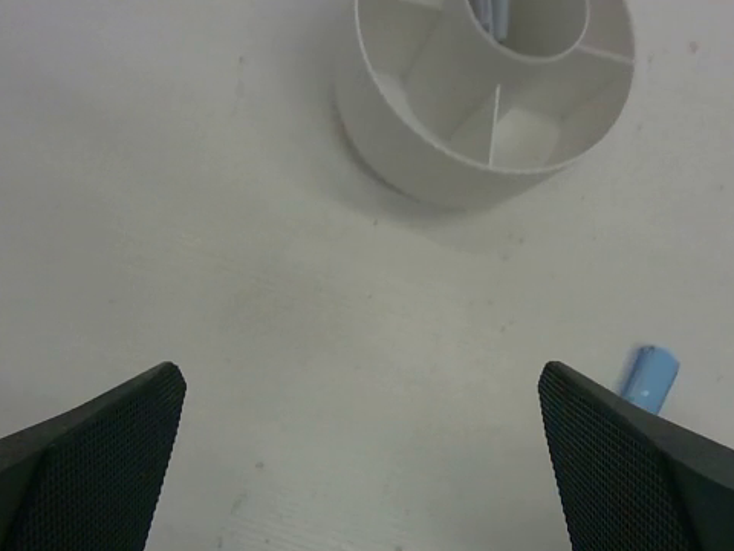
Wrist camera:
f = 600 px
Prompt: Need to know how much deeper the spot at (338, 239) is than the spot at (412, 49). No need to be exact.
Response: 51 mm

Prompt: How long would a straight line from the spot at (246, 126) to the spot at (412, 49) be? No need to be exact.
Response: 109 mm

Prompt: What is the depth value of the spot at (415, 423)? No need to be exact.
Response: 346 mm

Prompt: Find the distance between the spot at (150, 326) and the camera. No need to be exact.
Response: 325 mm

